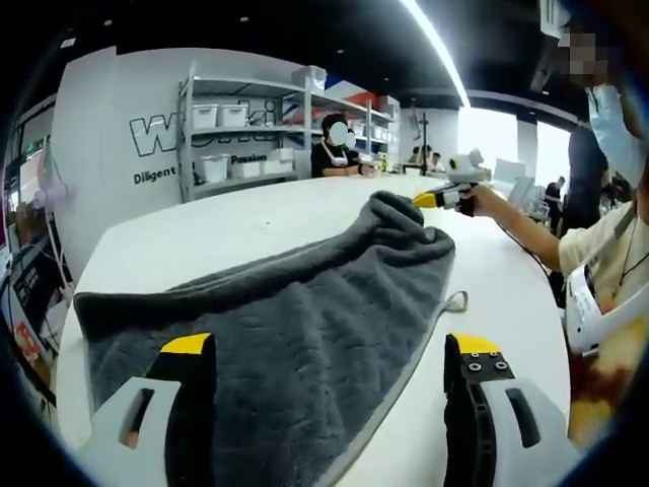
### Which one is more distant from the lens: the white desk at pixel [233, 228] or the desk stand shelves at pixel [248, 127]?
desk stand shelves

### Measure the straight-line distance from the white desk at pixel [233, 228] to the grey towel at pixel [304, 325]. Answer in meters. Number only.
0.35

### How far away does the grey towel at pixel [304, 325] sit from the point where this was shot? Answer in meters. Number only.
0.19

### How far away from the viewer does the spot at [177, 118] sit? Answer in meters. Number only.
1.69

### How far is the spot at [269, 127] from me, looking through this camera? Answer in meters. Number only.
2.07

